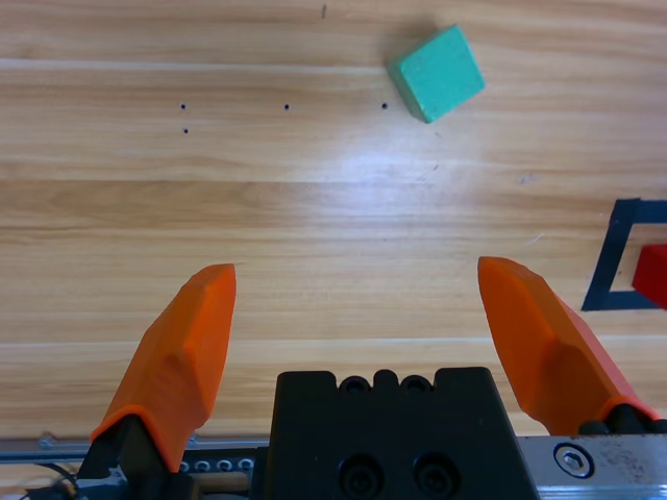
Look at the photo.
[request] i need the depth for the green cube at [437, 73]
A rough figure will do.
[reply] Roughly 24 centimeters.
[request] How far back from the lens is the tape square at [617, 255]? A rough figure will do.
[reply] Depth: 34 centimeters.
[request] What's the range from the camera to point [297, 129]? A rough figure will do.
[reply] I'd say 28 centimeters.
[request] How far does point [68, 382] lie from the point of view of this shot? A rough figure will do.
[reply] 36 centimeters, roughly.
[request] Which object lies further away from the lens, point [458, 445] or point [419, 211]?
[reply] That would be point [419, 211].
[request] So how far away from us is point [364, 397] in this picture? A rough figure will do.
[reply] Somewhere near 7 centimeters.
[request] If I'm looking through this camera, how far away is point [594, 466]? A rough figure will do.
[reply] Point [594, 466] sits about 7 centimeters away.
